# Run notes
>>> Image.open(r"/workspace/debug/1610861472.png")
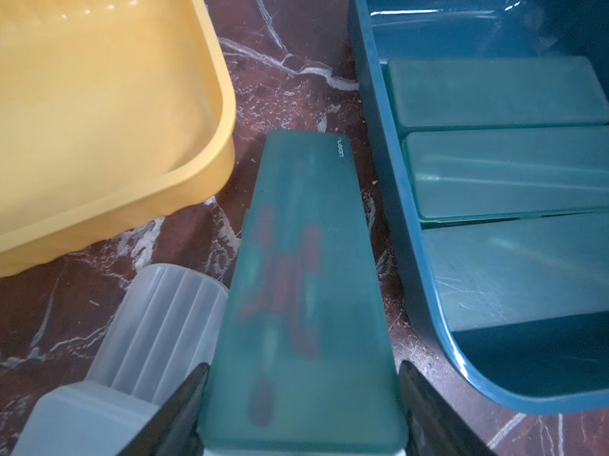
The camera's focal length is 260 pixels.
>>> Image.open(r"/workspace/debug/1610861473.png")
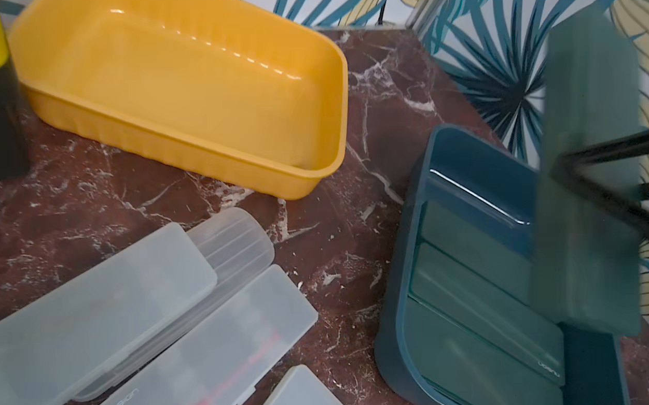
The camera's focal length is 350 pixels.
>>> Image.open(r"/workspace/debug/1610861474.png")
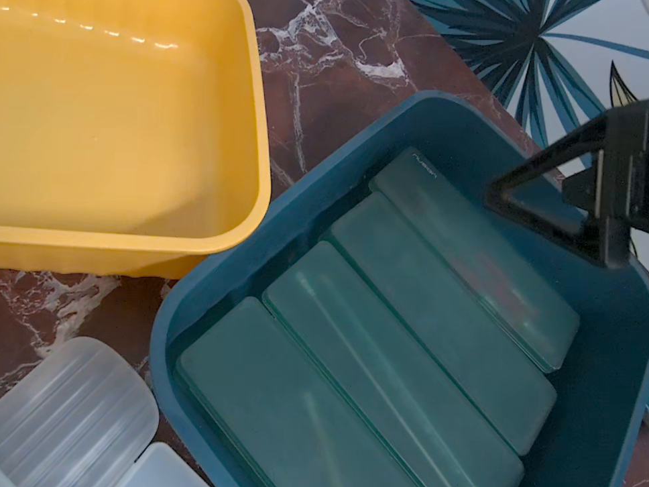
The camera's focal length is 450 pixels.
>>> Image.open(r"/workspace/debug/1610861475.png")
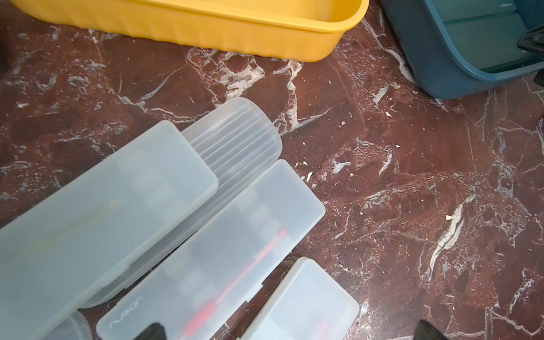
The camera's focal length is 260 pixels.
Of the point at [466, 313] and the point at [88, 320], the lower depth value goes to the point at [88, 320].
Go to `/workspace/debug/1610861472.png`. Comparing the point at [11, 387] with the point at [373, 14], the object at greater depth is the point at [373, 14].
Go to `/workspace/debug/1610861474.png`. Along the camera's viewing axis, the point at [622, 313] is 414 millimeters out.
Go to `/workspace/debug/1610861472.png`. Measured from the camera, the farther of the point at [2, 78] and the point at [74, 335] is the point at [2, 78].
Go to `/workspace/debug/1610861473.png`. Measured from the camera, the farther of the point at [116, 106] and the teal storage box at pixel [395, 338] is the point at [116, 106].
